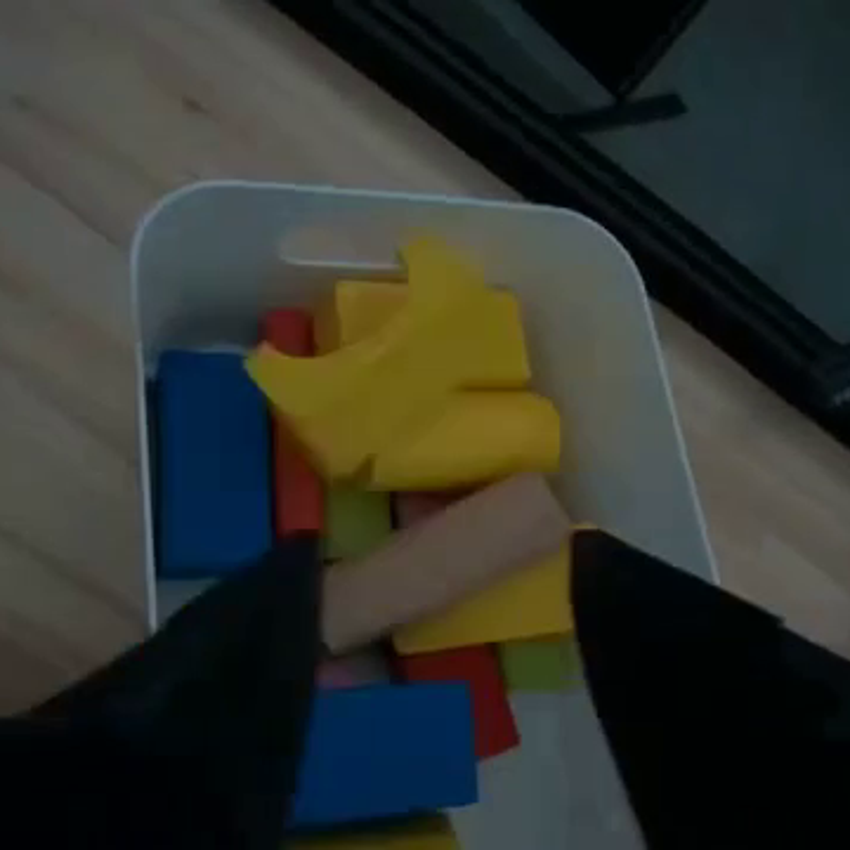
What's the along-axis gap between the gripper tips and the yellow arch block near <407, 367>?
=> About 11.9 centimeters, forward only.
